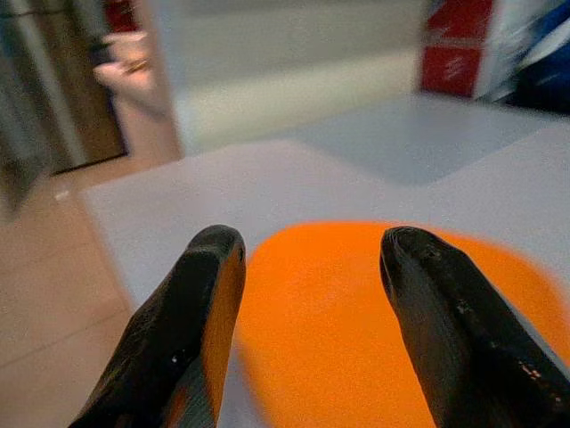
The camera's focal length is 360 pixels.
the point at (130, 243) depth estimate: 36.4 centimeters
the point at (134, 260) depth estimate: 33.9 centimeters
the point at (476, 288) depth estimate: 6.5 centimeters
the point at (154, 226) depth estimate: 38.8 centimeters
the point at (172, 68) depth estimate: 52.4 centimeters
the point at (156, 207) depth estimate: 42.4 centimeters
